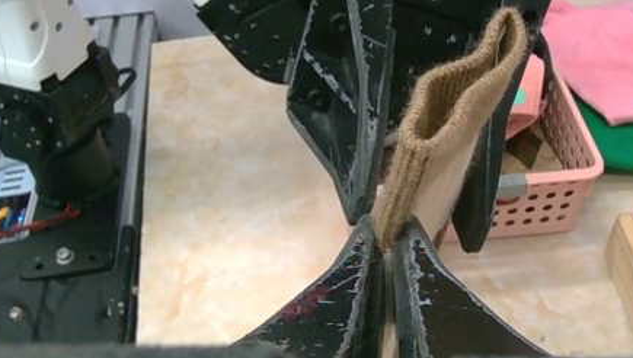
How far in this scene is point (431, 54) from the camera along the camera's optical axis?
233 millimetres

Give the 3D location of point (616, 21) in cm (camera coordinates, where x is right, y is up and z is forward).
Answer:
(33.0, 17.4, 64.5)

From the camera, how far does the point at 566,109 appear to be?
51.5 cm

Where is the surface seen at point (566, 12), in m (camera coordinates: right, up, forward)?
(0.305, 0.203, 0.723)

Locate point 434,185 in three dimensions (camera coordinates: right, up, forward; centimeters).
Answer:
(2.4, -0.1, 12.5)

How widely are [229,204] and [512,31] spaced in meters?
0.461

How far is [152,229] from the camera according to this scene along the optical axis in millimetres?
571

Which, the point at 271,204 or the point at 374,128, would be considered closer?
the point at 374,128

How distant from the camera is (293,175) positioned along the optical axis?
1.973 feet

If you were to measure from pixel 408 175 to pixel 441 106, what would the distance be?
0.069ft

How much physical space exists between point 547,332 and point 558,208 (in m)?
0.099

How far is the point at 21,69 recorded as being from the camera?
468 millimetres

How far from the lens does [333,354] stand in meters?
0.073

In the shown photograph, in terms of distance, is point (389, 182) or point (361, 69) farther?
point (361, 69)

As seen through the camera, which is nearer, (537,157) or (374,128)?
(374,128)

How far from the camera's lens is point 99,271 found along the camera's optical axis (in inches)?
21.12

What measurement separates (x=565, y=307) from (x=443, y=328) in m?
0.435

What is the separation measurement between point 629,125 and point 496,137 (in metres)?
0.449

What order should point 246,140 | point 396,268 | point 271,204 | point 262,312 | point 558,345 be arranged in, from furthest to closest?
point 246,140 → point 271,204 → point 262,312 → point 558,345 → point 396,268

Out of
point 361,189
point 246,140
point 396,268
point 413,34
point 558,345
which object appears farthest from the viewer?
point 246,140

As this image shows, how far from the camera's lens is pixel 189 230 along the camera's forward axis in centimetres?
56.5

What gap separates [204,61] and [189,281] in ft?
1.014

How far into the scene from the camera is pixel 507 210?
0.488 metres
